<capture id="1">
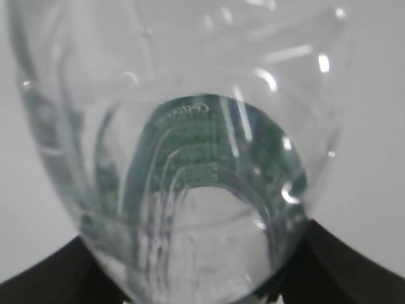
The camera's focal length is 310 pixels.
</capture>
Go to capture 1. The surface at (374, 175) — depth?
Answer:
26.6 cm
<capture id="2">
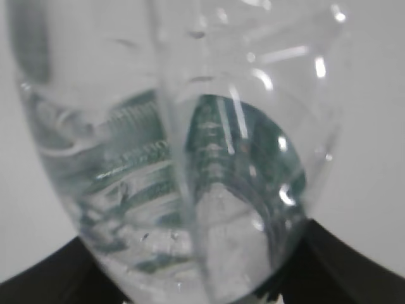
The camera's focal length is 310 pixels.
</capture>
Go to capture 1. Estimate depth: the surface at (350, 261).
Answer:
7.5 cm
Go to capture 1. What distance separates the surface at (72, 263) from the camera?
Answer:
7.3 cm
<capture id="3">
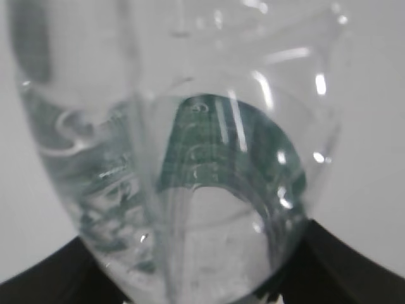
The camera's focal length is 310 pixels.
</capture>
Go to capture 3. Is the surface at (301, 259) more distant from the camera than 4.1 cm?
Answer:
yes
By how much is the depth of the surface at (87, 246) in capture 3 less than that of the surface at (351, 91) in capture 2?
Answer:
20.2 cm
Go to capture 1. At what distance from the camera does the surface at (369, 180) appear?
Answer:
26.6 cm
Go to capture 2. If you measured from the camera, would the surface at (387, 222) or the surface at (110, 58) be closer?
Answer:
the surface at (387, 222)
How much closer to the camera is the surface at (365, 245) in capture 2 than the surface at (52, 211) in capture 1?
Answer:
12.7 cm
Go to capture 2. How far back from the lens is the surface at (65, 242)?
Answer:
39.2 cm
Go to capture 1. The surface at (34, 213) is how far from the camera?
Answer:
35.1 cm
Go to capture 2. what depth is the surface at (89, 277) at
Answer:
7.0 cm
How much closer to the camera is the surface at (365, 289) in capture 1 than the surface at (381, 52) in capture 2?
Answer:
21.0 cm
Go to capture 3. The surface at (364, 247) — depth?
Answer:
25.0 cm
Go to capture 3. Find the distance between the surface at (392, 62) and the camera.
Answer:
26.1 cm
